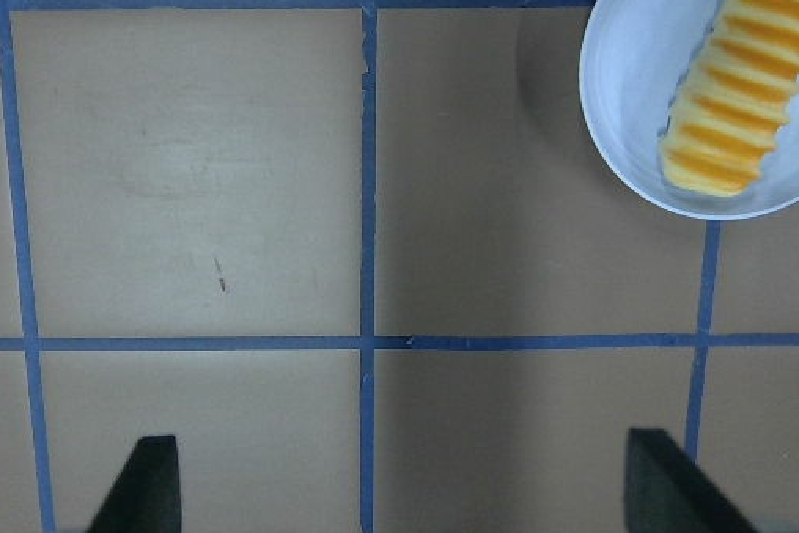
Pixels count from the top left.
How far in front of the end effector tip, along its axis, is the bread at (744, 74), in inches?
11.5 inches more.
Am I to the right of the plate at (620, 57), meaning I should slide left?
No.
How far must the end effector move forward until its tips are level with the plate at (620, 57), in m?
Looks like 0.330 metres.
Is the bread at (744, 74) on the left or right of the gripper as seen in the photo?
Right, I think.
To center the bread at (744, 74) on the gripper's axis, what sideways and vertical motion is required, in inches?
Shift 9.2 inches to the right and 3.7 inches up.
